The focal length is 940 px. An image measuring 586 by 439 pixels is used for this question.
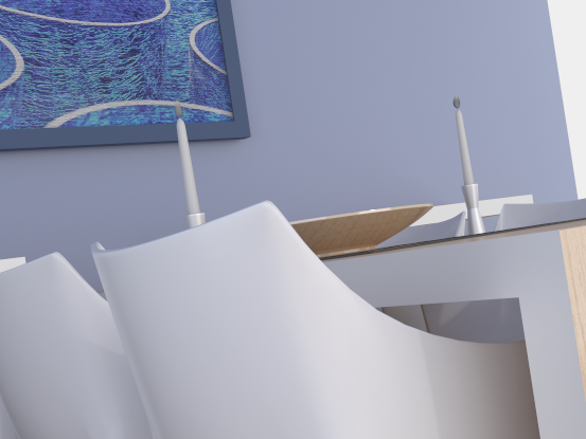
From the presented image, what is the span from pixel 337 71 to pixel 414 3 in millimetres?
578

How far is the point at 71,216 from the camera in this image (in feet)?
10.3

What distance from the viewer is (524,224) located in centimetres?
260

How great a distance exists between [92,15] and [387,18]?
4.51ft

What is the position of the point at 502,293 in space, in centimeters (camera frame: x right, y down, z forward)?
(23, 8, 102)

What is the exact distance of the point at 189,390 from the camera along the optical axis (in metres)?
1.07

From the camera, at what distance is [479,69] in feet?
14.2

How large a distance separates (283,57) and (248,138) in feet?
1.24

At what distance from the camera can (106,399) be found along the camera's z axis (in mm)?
1439

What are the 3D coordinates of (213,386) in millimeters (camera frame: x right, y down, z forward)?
(-86, 183, 1034)

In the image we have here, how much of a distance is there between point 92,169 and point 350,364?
2.35 metres

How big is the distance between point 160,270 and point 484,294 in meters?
0.36

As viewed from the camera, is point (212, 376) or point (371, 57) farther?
point (371, 57)

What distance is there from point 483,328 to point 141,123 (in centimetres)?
139

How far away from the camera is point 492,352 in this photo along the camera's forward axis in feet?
3.60

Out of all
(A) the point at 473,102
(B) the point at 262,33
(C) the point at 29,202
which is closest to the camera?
(C) the point at 29,202

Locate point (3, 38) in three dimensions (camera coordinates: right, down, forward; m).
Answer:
(-0.89, -0.56, 3.00)

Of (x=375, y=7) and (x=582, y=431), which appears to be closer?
(x=582, y=431)

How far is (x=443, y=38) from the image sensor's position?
421 centimetres

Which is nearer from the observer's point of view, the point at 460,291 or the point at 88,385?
the point at 460,291

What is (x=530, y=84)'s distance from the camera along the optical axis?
4519mm

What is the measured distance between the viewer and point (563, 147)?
4.61 meters

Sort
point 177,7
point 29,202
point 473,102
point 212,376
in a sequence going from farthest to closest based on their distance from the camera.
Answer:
1. point 473,102
2. point 177,7
3. point 29,202
4. point 212,376
